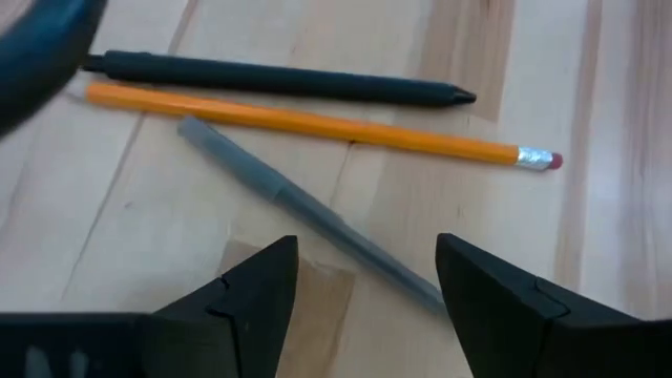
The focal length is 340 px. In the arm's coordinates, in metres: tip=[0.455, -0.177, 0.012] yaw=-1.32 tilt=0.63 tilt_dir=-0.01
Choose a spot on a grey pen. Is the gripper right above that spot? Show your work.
Grey pen: at (310, 215)
Spot straight below the gripper: (360, 255)
Offset right in the image ≈ -0.018 m
Offset up in the image ≈ 0.014 m
Image right, in the arm's axes = (cos(yaw), sin(yaw)) = (cos(-1.32), sin(-1.32)) = (0.248, -0.969)
Image up, in the arm's axes = (-sin(yaw), cos(yaw)) = (0.969, 0.248)
Move = offset right * image right + offset up * image up = -0.018 * (0.248, -0.969) + 0.014 * (0.969, 0.248) = (0.009, 0.021) m
New position = tip + move = (0.455, -0.177) + (0.009, 0.021) = (0.464, -0.156) m
Length of the move = sqrt(0.009^2 + 0.021^2) = 0.023 m
Lined up (within 0.02 m)? 0.023 >= 0.02, so no
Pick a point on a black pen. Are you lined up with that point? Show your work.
Black pen: at (278, 76)
Spot straight below the gripper: (360, 255)
Offset right in the image ≈ -0.031 m
Offset up in the image ≈ 0.064 m
Image right, in the arm's axes = (cos(yaw), sin(yaw)) = (cos(-1.32), sin(-1.32)) = (0.248, -0.969)
Image up, in the arm's axes = (-sin(yaw), cos(yaw)) = (0.969, 0.248)
Move = offset right * image right + offset up * image up = -0.031 * (0.248, -0.969) + 0.064 * (0.969, 0.248) = (0.054, 0.046) m
New position = tip + move = (0.455, -0.177) + (0.054, 0.046) = (0.509, -0.131) m
Length of the move = sqrt(0.054^2 + 0.046^2) = 0.071 m
Lined up (within 0.02 m)? 0.071 >= 0.02, so no
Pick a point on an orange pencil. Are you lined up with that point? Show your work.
Orange pencil: at (315, 126)
Spot straight below the gripper: (360, 255)
Offset right in the image ≈ -0.017 m
Offset up in the image ≈ 0.046 m
Image right, in the arm's axes = (cos(yaw), sin(yaw)) = (cos(-1.32), sin(-1.32)) = (0.248, -0.969)
Image up, in the arm's axes = (-sin(yaw), cos(yaw)) = (0.969, 0.248)
Move = offset right * image right + offset up * image up = -0.017 * (0.248, -0.969) + 0.046 * (0.969, 0.248) = (0.040, 0.028) m
New position = tip + move = (0.455, -0.177) + (0.040, 0.028) = (0.495, -0.149) m
Length of the move = sqrt(0.040^2 + 0.028^2) = 0.049 m
Lined up (within 0.02 m)? 0.049 >= 0.02, so no
